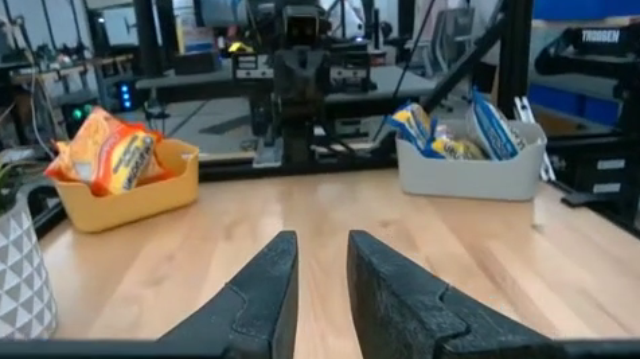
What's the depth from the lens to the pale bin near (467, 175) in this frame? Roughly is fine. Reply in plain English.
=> In camera coordinates, the pale bin near (467, 175) has a depth of 60 cm.
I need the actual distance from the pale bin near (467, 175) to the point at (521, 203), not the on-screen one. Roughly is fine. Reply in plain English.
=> The distance of the pale bin near (467, 175) from the point at (521, 203) is about 8 cm.
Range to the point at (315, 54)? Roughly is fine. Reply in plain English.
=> The point at (315, 54) has a depth from the camera of 55 cm.
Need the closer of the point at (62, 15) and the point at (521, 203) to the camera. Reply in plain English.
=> Of the two, the point at (62, 15) and the point at (521, 203), the one nearest the camera is the point at (521, 203).
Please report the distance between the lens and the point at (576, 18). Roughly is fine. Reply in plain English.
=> From where the picture was taken, the point at (576, 18) is about 240 cm away.
